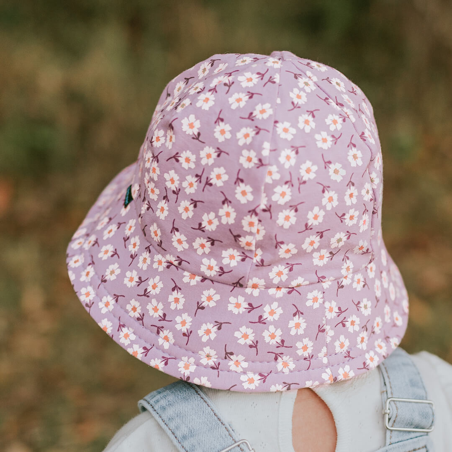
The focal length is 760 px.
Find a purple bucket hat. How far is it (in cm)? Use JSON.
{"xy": [249, 233], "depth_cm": 48.5}
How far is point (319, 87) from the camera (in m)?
0.50
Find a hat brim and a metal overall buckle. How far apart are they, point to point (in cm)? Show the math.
Hat brim: pixel (224, 339), depth ≈ 50.0 cm
Metal overall buckle: pixel (401, 428), depth ≈ 52.7 cm
Offset in the image plane ≈ 14.0 cm
Depth offset = 52.7 − 50.0 = 2.7 cm
Total distance = √(offset in the image plane² + depth offset²) = √(14.0² + 2.7²) = 14.3 cm
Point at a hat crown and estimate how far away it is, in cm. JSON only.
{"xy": [262, 173], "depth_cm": 47.0}
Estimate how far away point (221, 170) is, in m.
0.48
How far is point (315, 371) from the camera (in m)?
0.50
